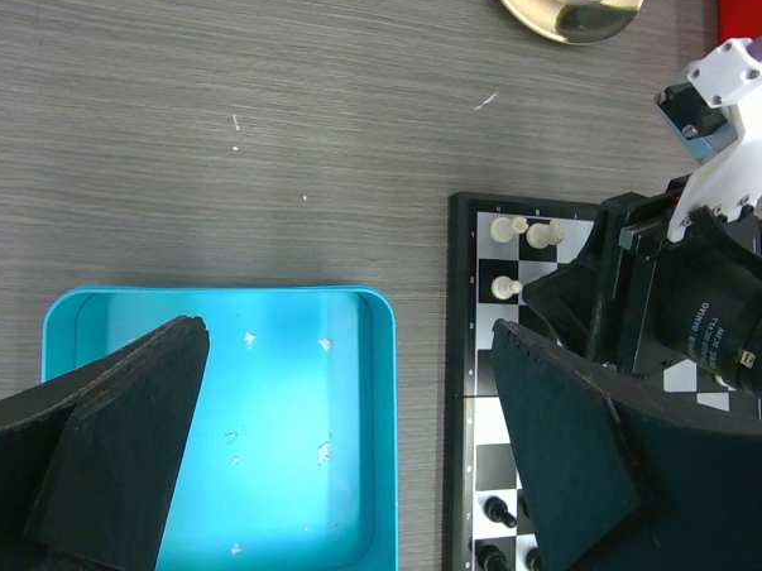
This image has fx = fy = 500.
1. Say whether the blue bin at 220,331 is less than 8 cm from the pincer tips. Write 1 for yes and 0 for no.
0
